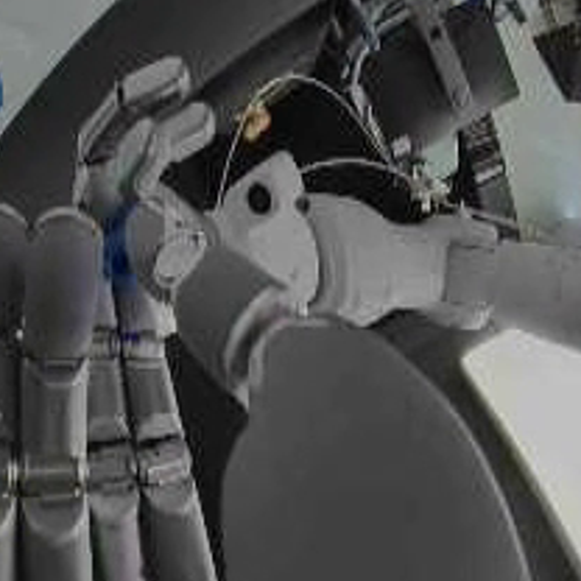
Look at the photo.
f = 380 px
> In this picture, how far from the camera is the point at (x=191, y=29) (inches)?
I'd say 15.2in.
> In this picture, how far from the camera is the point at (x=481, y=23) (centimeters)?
It's about 106.9cm away.
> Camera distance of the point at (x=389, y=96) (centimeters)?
Roughly 122.8cm.
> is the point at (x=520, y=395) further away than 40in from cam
Yes
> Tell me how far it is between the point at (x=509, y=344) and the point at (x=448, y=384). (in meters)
Roughly 0.437m.
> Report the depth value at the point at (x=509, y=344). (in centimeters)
That's 216.0cm.
